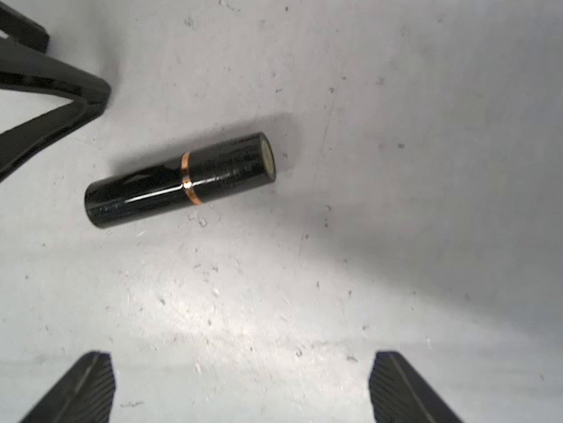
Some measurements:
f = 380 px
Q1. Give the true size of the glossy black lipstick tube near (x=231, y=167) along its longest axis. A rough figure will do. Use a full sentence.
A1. The actual length of the glossy black lipstick tube near (x=231, y=167) is close to 8 cm.

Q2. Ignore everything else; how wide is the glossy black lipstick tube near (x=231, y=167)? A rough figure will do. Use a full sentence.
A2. The glossy black lipstick tube near (x=231, y=167) has a width of 2 cm.

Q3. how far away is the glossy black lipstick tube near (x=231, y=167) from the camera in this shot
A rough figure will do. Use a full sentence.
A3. Along the camera's viewing axis, the glossy black lipstick tube near (x=231, y=167) is 14 cm out.

